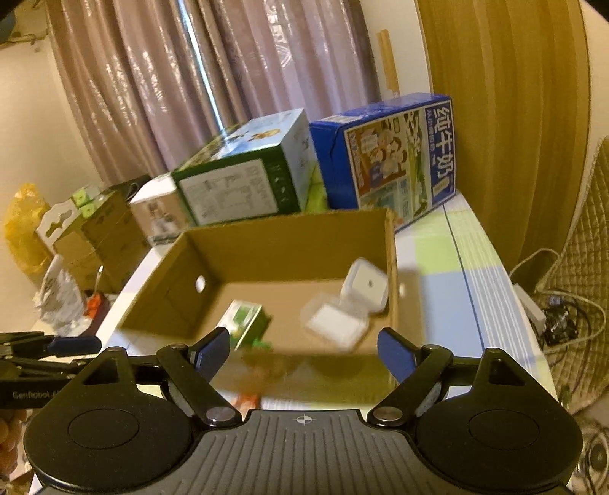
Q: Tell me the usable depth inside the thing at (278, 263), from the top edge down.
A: 12.9 centimeters
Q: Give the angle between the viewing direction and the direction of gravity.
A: 53 deg
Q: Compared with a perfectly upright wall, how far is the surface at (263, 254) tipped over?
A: 0 deg
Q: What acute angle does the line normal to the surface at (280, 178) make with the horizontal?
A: 1 deg
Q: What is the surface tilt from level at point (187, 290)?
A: 90 deg
